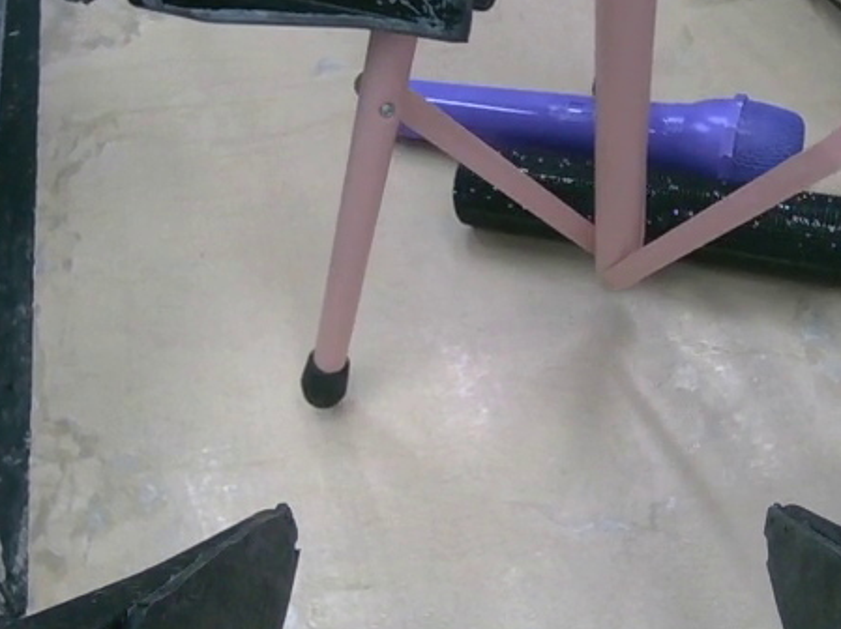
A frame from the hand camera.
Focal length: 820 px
> Rotate this image 180 degrees: would the black silver-headed microphone at [817, 240] then appear lower than the purple microphone at [718, 137]?
No.
> If the robot must leave behind whichever item appears nearer the bottom of the photo, which of the purple microphone at [718, 137] or the black silver-headed microphone at [817, 240] does it take?
The purple microphone.
